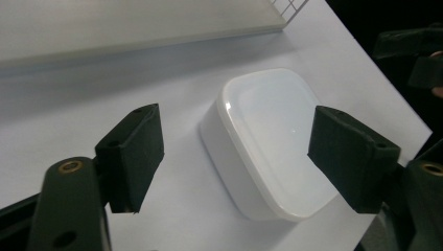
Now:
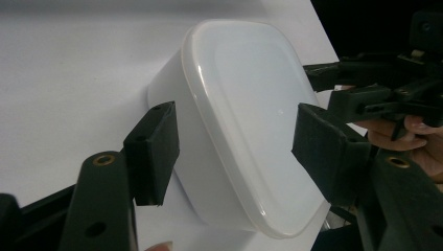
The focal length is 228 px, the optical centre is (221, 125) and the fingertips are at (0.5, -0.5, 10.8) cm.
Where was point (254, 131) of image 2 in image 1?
[271, 146]
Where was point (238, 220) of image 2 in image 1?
[267, 212]
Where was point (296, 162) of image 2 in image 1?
[312, 166]
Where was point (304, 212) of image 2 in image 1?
[317, 203]
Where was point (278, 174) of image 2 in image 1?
[293, 176]
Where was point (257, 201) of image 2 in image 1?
[274, 196]
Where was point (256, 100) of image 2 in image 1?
[272, 124]
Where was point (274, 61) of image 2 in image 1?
[289, 93]
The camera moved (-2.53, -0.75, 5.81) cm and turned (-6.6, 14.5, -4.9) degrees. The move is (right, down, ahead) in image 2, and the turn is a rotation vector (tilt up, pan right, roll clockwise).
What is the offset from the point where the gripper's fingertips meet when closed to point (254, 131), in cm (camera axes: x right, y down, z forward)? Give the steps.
Match in image 1: (271, 146)
Lens distortion: small
Without the rotation = (271, 146) rotated by (6.6, -14.5, 4.9) degrees = (212, 121)
Disparity in x = 212 - 254 = -42 px
Pixels from centre = 212 - 221 = -9 px
Depth = (focal length * move right - pixels from centre * move ahead) / disparity = (228 * (-2.53) - (-9) * 5.81) / (-42) = (-576.84 - (-52.29)) / (-42) = -524.55 / (-42) = 12.5 cm
Right of the camera = (x - centre x) * depth / focal length = (254 - 221) * 12.5 / 228 = 1.8 cm
Down from the camera = (y - centre y) * depth / focal length = (131 - 125) * 12.5 / 228 = 0.3 cm
Offset = (right, down, depth) - fingertips = (1.8, 0.3, 12.5) - (0.5, -0.5, 10.8) = (1.3, 0.8, 1.7) cm
Between the fingers? maybe
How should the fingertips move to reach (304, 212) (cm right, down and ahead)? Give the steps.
Match in image 1: (317, 203)
Lens distortion: small
Without the rotation = (317, 203) rotated by (6.6, -14.5, 4.9) degrees = (247, 175)
Disparity in x = 247 - 304 = -57 px
Pixels from centre = 247 - 221 = 26 px
Depth = (focal length * move right - pixels from centre * move ahead) / disparity = (228 * (-2.53) - 26 * 5.81) / (-57) = (-576.84 - 151.06) / (-57) = -727.9 / (-57) = 12.8 cm
Right of the camera = (x - centre x) * depth / focal length = (304 - 221) * 12.8 / 228 = 4.7 cm
Down from the camera = (y - centre y) * depth / focal length = (212 - 125) * 12.8 / 228 = 4.9 cm
Offset = (right, down, depth) - fingertips = (4.7, 4.9, 12.8) - (0.5, -0.5, 10.8) = (4.2, 5.4, 2.0) cm
Between the fingers? no
